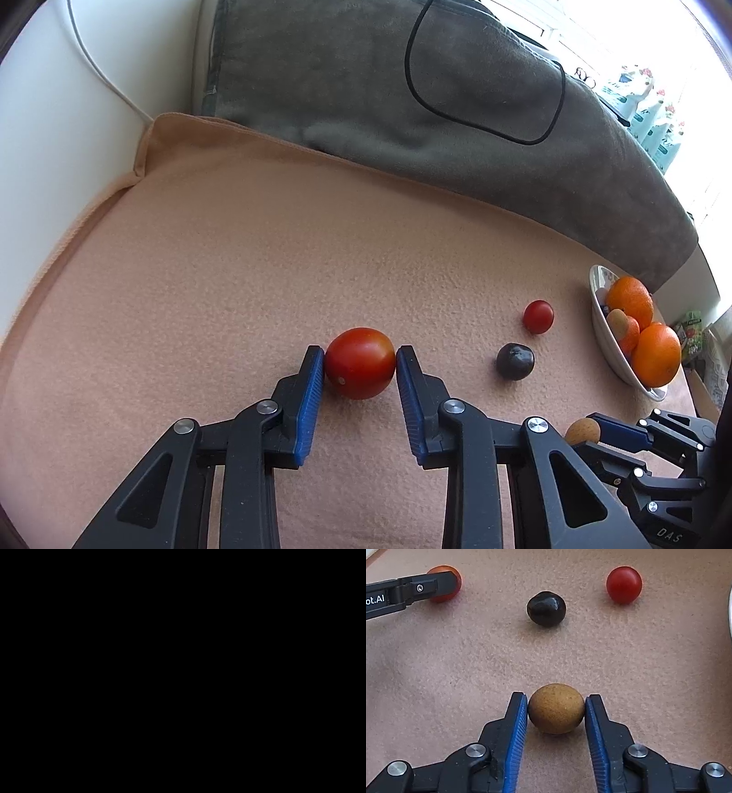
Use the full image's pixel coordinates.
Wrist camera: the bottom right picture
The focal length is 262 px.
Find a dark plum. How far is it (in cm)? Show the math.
Position in the image: (546, 608)
Opposite edges: (534, 596), (560, 623)
Apparent span = √((560 - 534)² + (623 - 596)²) = 37 px
Actual span ≈ 2.4 cm
Depth = focal length × actual span / apparent span = 262 × 2.4 / 37 = 17.0 cm
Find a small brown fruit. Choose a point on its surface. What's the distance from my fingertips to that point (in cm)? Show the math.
Where the fingertips would meet: pixel (555, 710), depth ≈ 12.9 cm
Small brown fruit: pixel (557, 714), depth ≈ 11.2 cm
Ahead = object depth - fingertip depth = 11.2 - 12.9 = -1.7 cm
Right of the fingertips ≈ 0.0 cm
Down from the fingertips ≈ -0.3 cm
Straight-line distance = √(ahead² + right² + down²) = √((-1.7)² + 0.0² + (-0.3)²) = 1.7 cm
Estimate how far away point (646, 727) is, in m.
0.123
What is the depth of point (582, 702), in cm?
11.8
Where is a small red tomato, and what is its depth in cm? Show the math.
Position in the image: (623, 585)
Opposite edges: (612, 569), (635, 600)
Apparent span = √((635 - 612)² + (600 - 569)²) = 39 px
Actual span ≈ 2.5 cm
Depth = focal length × actual span / apparent span = 262 × 2.5 / 39 = 16.8 cm
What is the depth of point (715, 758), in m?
0.104
